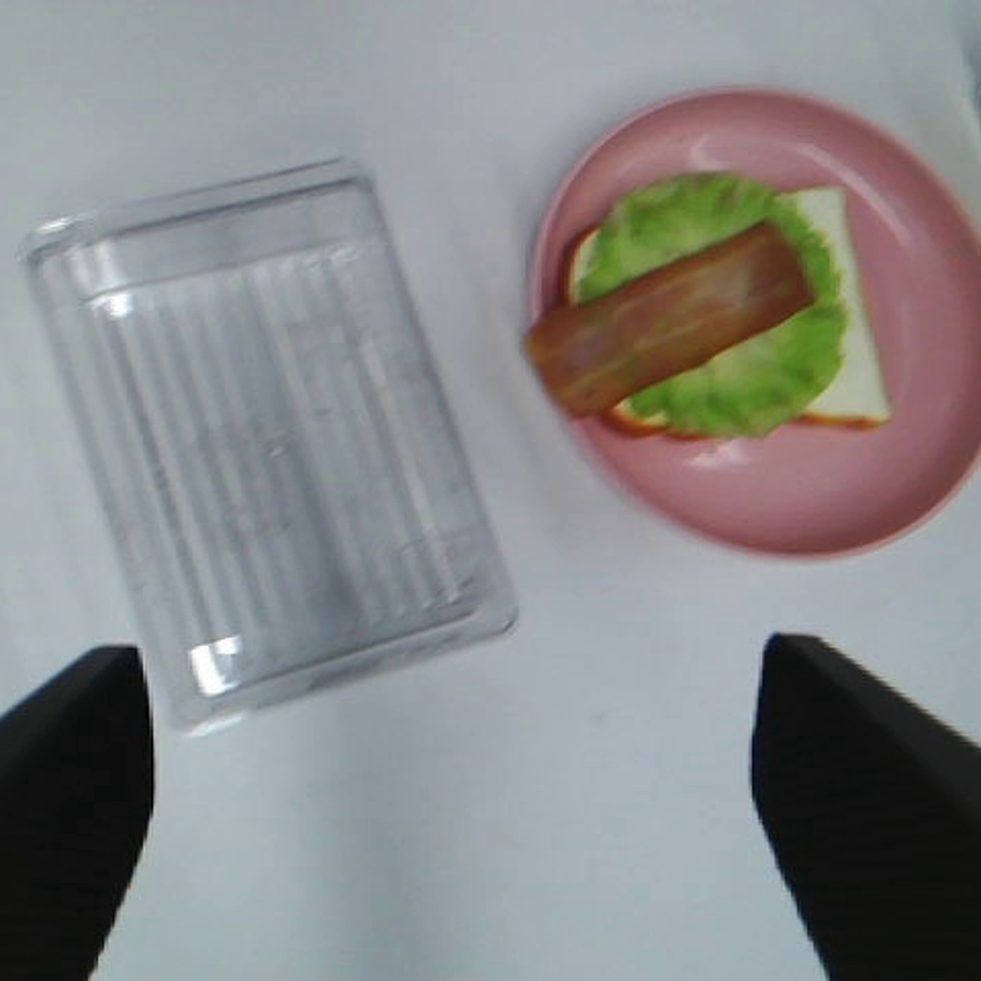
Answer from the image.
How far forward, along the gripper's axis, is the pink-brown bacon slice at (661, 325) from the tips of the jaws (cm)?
29.8 centimetres
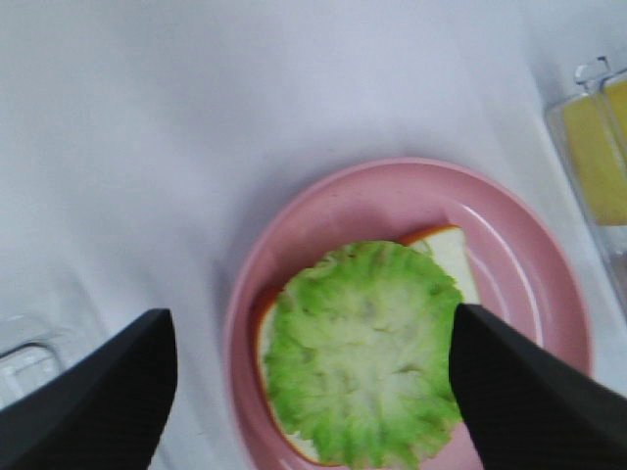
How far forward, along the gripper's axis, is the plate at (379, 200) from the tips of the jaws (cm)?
16.1 centimetres
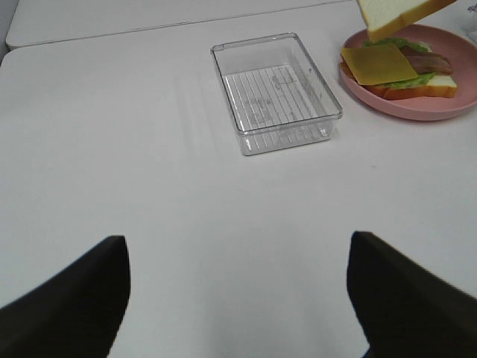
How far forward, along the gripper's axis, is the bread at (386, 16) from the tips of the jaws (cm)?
35.8 centimetres
